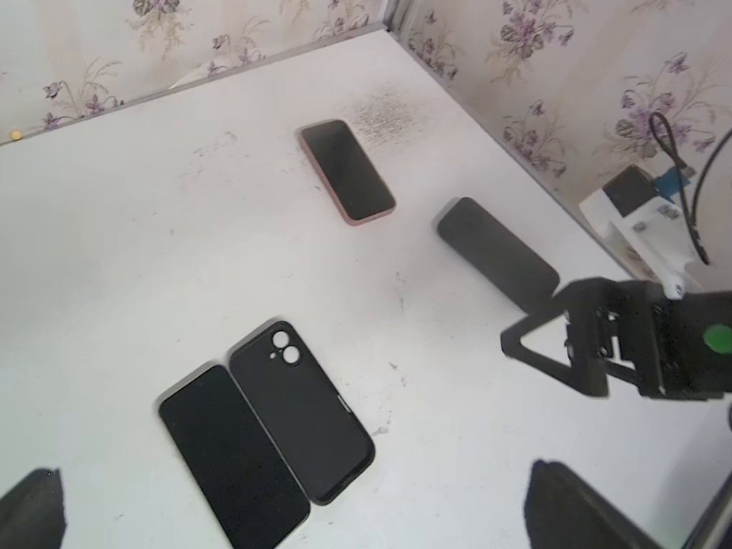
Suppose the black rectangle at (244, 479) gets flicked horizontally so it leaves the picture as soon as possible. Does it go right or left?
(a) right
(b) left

b

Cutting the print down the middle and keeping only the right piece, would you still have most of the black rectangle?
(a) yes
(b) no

b

